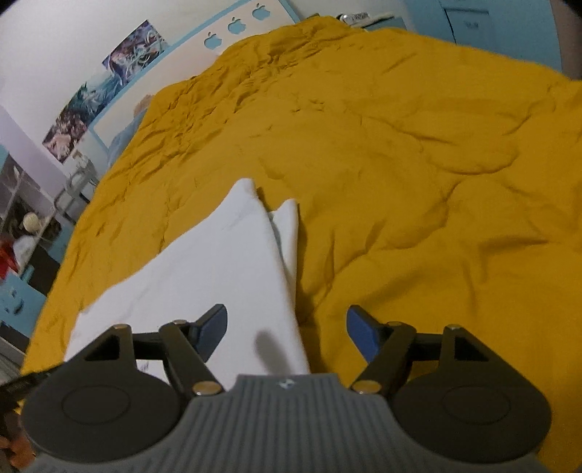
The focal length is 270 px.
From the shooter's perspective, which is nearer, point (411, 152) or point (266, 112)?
point (411, 152)

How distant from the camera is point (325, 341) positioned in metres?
0.165

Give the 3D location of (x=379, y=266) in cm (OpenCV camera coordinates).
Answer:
(6.2, 1.4, 17.6)

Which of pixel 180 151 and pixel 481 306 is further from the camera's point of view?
pixel 180 151

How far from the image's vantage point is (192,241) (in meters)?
0.333

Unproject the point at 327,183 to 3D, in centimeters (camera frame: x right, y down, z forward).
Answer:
(4.0, -6.1, 26.1)

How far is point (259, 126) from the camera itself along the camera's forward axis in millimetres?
489

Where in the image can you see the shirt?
(218, 262)

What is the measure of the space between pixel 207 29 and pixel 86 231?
1372mm

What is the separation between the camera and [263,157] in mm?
375

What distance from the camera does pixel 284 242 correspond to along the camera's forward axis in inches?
9.06

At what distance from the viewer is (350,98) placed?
367 mm

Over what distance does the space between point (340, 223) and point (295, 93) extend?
43.7 centimetres

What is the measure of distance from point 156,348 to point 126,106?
1993mm

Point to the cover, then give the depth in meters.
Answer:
(418,164), 0.211 meters

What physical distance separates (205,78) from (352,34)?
2.326ft

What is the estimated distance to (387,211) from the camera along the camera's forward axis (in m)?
0.200

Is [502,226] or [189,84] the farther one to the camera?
[189,84]

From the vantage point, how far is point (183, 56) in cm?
132.5
